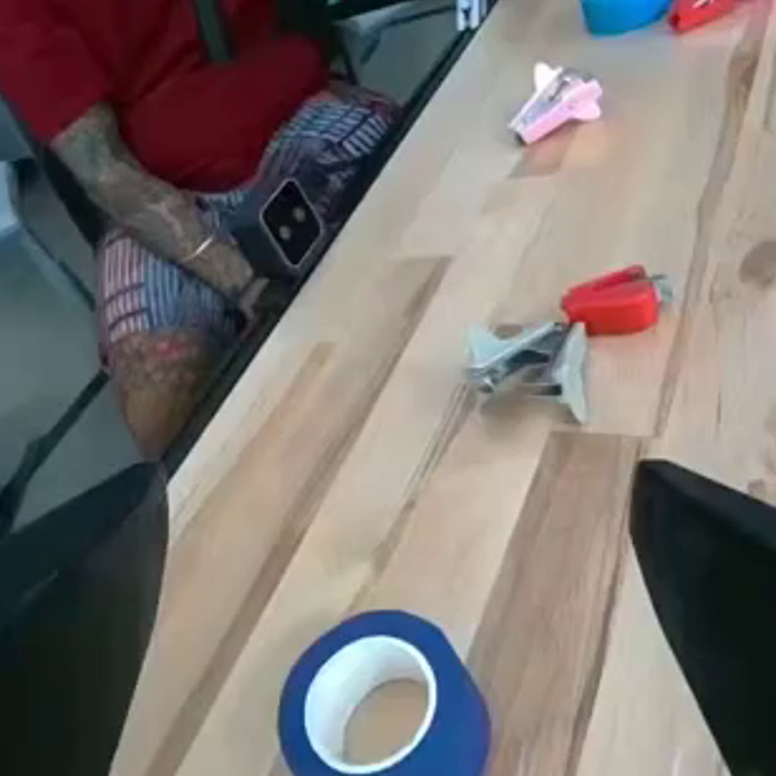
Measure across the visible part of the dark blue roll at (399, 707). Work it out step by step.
True span ≈ 6.4 cm
Endpoints: (280, 707), (485, 707)
Span in pixels = 485 - 280 = 205 px
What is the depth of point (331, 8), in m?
0.85
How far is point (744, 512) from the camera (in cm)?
8.8
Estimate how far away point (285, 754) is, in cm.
24.9
